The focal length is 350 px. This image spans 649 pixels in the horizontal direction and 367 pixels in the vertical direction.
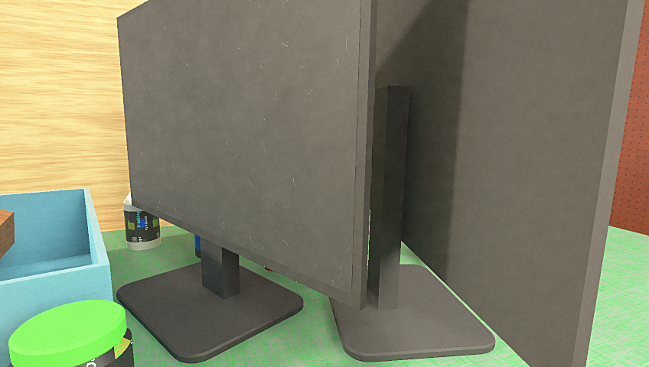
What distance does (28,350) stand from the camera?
200 millimetres

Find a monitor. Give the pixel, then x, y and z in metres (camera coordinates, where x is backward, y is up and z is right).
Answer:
(249, 158), at (-0.364, 0.026, -0.078)

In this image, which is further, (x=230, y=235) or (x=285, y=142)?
(x=230, y=235)

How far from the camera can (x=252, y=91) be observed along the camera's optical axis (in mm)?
347

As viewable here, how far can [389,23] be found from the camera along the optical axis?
1.531ft

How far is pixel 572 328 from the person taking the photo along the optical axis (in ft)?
0.585

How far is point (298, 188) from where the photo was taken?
31.8 cm

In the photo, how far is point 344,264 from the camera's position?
0.290 meters

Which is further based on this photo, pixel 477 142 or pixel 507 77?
pixel 477 142

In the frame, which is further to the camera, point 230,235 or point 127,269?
point 127,269

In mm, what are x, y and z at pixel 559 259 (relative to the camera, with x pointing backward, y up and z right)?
(-186, -40, 124)

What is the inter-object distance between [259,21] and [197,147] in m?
0.178

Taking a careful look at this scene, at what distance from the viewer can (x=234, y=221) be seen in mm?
397

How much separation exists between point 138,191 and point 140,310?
23.4cm

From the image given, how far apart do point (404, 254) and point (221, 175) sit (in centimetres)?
38.8

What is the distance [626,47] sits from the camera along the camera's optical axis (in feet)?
0.499

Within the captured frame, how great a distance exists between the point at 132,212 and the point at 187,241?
0.380ft

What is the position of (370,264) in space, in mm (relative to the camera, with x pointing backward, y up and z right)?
(-474, -109, 61)

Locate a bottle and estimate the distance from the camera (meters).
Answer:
[140,227], 0.643 meters
